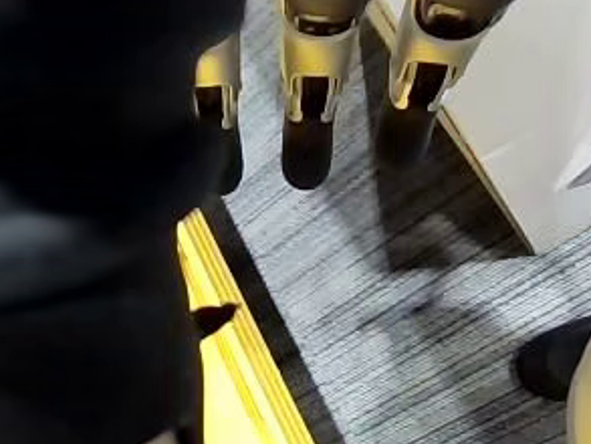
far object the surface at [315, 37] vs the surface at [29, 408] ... the surface at [315, 37]
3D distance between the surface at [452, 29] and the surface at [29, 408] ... 91 millimetres
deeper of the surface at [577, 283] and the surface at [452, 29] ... the surface at [577, 283]
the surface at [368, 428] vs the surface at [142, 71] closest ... the surface at [142, 71]
